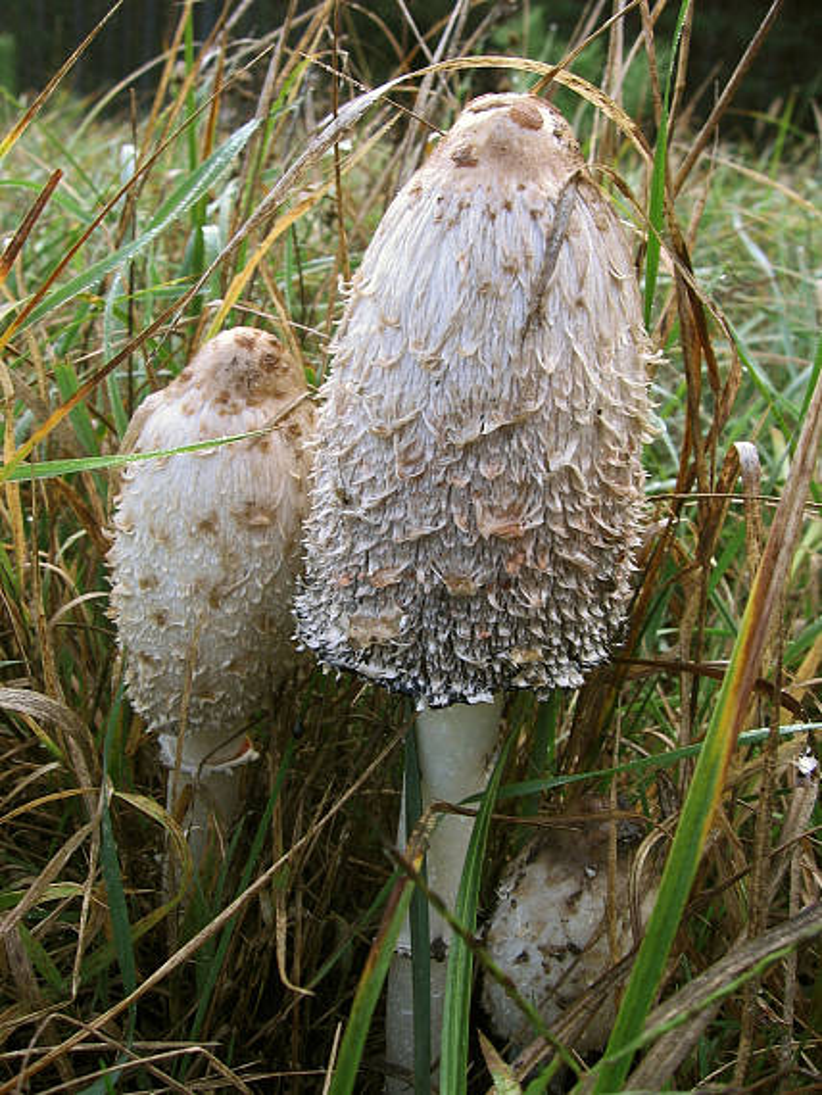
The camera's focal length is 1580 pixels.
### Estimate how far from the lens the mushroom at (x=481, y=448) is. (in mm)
287

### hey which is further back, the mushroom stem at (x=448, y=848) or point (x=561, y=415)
mushroom stem at (x=448, y=848)

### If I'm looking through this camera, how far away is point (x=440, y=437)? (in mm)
287

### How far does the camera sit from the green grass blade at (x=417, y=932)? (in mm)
296

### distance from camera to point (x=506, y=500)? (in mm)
289

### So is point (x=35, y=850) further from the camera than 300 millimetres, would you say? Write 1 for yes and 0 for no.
1

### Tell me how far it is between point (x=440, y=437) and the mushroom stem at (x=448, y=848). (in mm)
106

